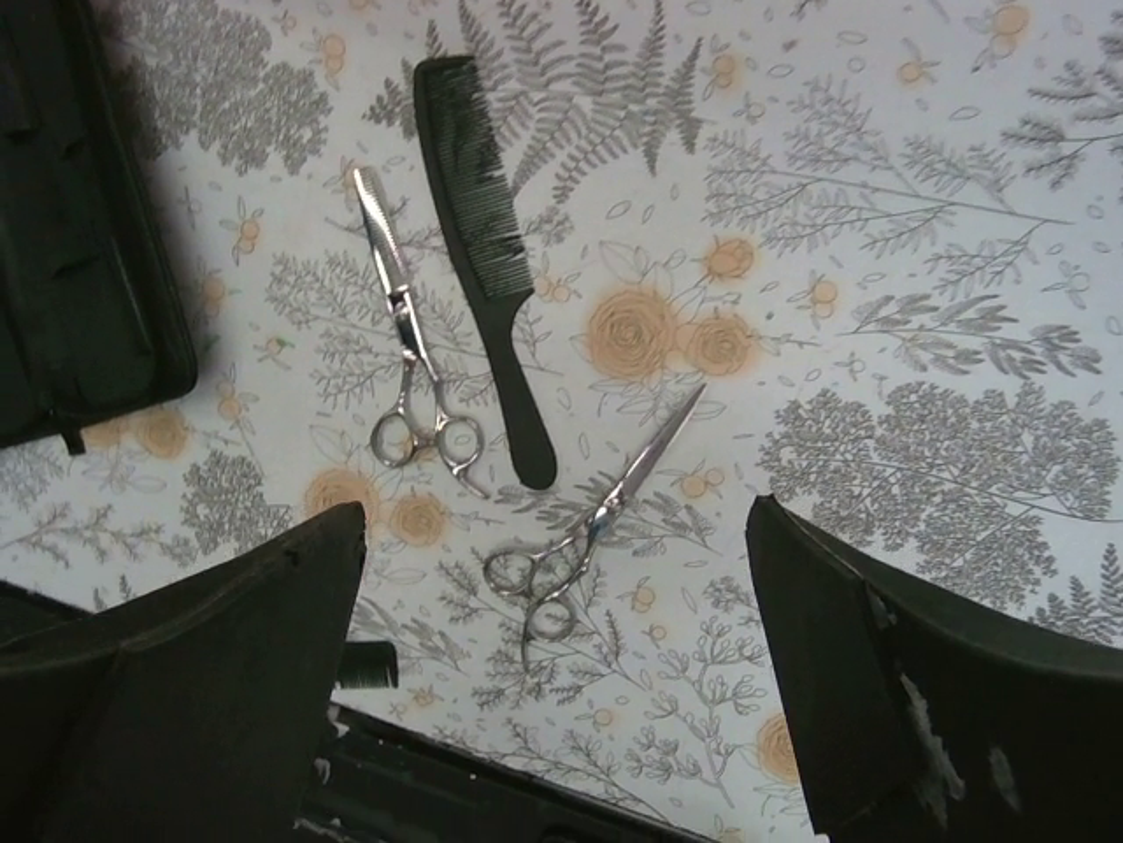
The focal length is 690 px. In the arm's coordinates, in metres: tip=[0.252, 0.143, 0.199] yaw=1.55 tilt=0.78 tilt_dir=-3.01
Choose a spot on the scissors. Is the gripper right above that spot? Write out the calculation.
Scissors: pixel (395, 438)
Going straight down, the gripper lands at: (616, 429)
Error right in the picture ≈ -0.111 m
Error up in the picture ≈ -0.006 m
Picture right, in the arm's axes = (cos(yaw), sin(yaw)) = (cos(1.55), sin(1.55)) = (0.021, 1.000)
Picture up, in the arm's axes = (-sin(yaw), cos(yaw)) = (-1.000, 0.021)
Move = error right × picture right + error up × picture up = -0.111 × (0.021, 1.000) + (-0.006) × (-1.000, 0.021) = (0.004, -0.111) m
Target = tip + move = (0.252, 0.143) + (0.004, -0.111) = (0.256, 0.032) m
Distance to move = √(0.004² + (-0.111)²) = 0.111 m
Lined up (within 0.02 m)? 0.111 ≥ 0.02, so no
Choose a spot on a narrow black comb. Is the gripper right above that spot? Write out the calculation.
Narrow black comb: pixel (469, 188)
Going straight down, the gripper lands at: (616, 429)
Error right in the picture ≈ -0.070 m
Error up in the picture ≈ 0.113 m
Picture right, in the arm's axes = (cos(yaw), sin(yaw)) = (cos(1.55), sin(1.55)) = (0.021, 1.000)
Picture up, in the arm's axes = (-sin(yaw), cos(yaw)) = (-1.000, 0.021)
Move = error right × picture right + error up × picture up = -0.070 × (0.021, 1.000) + 0.113 × (-1.000, 0.021) = (-0.114, -0.068) m
Target = tip + move = (0.252, 0.143) + (-0.114, -0.068) = (0.138, 0.075) m
Distance to move = √((-0.114)² + (-0.068)²) = 0.133 m
Lined up (within 0.02 m)? 0.133 ≥ 0.02, so no
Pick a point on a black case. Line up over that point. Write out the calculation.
Black case: pixel (95, 341)
Going straight down, the gripper lands at: (616, 429)
Error right in the picture ≈ -0.260 m
Error up in the picture ≈ 0.043 m
Picture right, in the arm's axes = (cos(yaw), sin(yaw)) = (cos(1.55), sin(1.55)) = (0.021, 1.000)
Picture up, in the arm's axes = (-sin(yaw), cos(yaw)) = (-1.000, 0.021)
Move = error right × picture right + error up × picture up = -0.260 × (0.021, 1.000) + 0.043 × (-1.000, 0.021) = (-0.048, -0.259) m
Target = tip + move = (0.252, 0.143) + (-0.048, -0.259) = (0.204, -0.116) m
Distance to move = √((-0.048)² + (-0.259)²) = 0.263 m
Already lined up (within 0.02 m)? 0.263 ≥ 0.02, so no
